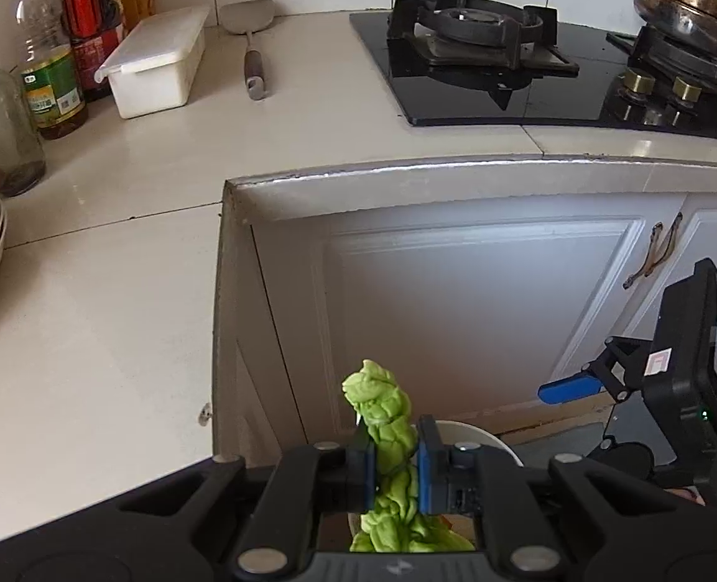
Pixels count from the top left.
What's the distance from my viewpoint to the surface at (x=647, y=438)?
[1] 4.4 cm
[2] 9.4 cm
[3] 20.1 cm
3
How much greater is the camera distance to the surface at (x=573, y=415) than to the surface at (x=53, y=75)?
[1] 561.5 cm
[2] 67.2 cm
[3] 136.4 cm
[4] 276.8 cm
2
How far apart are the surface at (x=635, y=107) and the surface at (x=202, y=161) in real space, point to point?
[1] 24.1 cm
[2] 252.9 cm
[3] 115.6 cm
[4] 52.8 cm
4
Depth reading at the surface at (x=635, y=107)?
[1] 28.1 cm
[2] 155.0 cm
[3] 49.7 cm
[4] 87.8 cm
3
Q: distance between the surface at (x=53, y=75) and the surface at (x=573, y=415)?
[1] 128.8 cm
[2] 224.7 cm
1
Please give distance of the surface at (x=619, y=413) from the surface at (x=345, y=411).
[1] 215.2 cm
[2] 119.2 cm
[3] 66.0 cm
3
